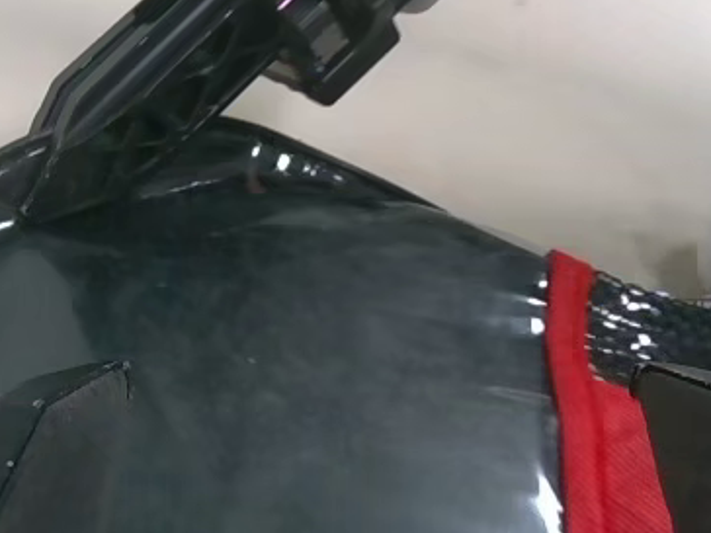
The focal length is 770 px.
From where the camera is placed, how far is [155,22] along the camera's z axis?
0.200 m

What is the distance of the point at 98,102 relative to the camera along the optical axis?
0.198 m

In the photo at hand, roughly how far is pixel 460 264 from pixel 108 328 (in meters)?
0.111

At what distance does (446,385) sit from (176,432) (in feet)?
0.249

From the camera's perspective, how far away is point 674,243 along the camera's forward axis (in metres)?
0.303

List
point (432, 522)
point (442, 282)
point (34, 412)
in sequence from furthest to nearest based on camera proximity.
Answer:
1. point (442, 282)
2. point (432, 522)
3. point (34, 412)

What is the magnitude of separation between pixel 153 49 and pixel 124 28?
19 mm

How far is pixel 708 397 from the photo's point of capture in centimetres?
8.8

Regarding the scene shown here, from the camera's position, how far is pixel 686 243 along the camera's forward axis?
1.001 feet

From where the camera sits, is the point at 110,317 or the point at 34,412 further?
the point at 110,317

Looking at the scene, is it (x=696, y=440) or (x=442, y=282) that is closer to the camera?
(x=696, y=440)

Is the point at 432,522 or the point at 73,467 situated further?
the point at 432,522

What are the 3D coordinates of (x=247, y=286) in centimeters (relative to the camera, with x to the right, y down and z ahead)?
(-3.1, 0.6, 21.6)

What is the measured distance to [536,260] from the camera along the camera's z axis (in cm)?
25.5

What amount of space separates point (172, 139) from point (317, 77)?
0.145 feet

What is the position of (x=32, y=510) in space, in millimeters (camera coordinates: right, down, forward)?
(-29, 22, 67)

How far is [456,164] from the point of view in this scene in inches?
12.25

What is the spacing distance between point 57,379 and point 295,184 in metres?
0.175

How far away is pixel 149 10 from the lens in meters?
0.206

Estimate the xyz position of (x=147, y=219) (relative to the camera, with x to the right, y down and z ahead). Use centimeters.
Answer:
(-6.1, -1.4, 22.3)

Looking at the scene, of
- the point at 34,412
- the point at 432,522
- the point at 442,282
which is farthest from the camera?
the point at 442,282

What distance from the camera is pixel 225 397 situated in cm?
19.0

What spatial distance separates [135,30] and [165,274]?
6.5 centimetres
